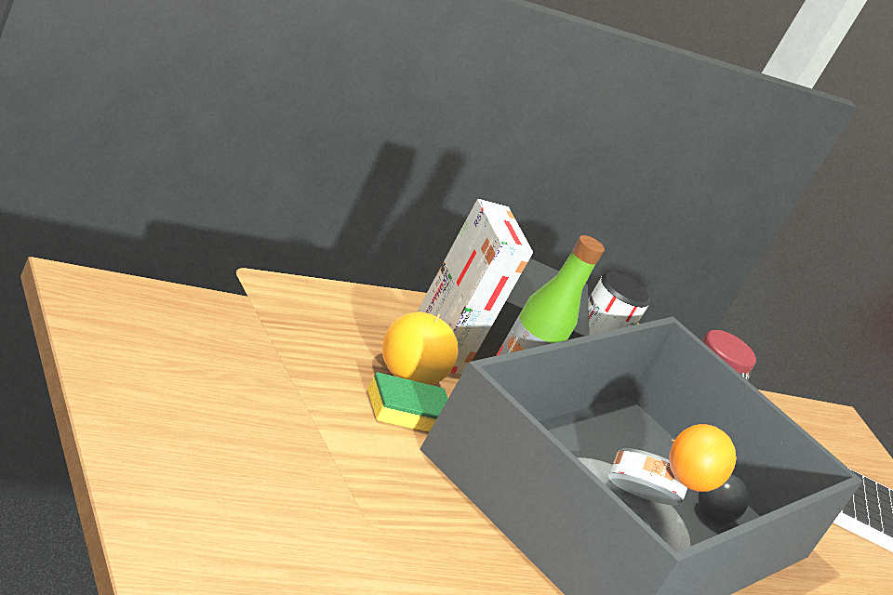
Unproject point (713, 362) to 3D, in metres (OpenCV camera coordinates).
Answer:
(0.314, 0.076, 2.043)

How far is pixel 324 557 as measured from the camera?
5.270 ft

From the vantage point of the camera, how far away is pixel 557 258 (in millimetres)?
2491

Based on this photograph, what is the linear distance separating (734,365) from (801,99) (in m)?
0.560

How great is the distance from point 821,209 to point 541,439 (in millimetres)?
3355

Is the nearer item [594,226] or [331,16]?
[331,16]

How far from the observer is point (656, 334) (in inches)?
80.85

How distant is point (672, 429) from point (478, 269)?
0.345 m

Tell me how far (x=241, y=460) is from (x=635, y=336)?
1.809ft

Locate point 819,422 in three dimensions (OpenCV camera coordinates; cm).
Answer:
(49.8, 16.7, 231.1)

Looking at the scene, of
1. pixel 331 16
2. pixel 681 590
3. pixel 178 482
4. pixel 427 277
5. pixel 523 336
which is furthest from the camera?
pixel 427 277

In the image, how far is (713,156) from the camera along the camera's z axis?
2469mm

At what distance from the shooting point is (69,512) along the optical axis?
2.449 m

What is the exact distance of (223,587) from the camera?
1510 millimetres

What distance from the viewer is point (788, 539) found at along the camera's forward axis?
1.883 metres

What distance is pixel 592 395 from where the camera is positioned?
203.9 centimetres

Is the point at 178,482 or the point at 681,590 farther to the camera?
the point at 681,590
